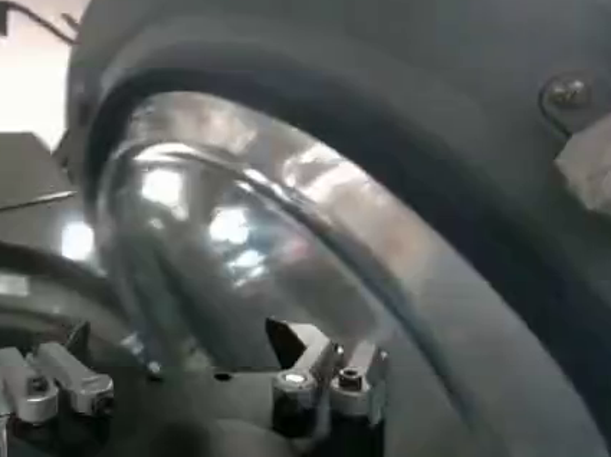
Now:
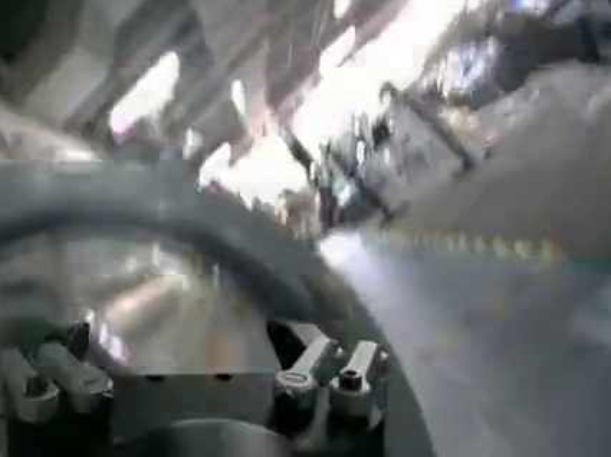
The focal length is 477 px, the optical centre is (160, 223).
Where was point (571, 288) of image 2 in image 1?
out of view
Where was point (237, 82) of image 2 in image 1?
out of view
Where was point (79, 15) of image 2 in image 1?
out of view
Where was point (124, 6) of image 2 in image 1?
out of view
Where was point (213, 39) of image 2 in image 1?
out of view
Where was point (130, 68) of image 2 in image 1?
out of view
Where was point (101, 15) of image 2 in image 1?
out of view
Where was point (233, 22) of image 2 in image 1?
out of view
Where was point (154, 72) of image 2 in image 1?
out of view
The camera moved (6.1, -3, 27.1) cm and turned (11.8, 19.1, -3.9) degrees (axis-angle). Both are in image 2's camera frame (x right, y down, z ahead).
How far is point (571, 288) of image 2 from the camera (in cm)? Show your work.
Same point in image 1: out of view, so can't triangulate
Depth ~ 105.7 cm
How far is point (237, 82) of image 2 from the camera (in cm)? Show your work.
Same point in image 1: out of view, so can't triangulate
Depth ~ 715.6 cm
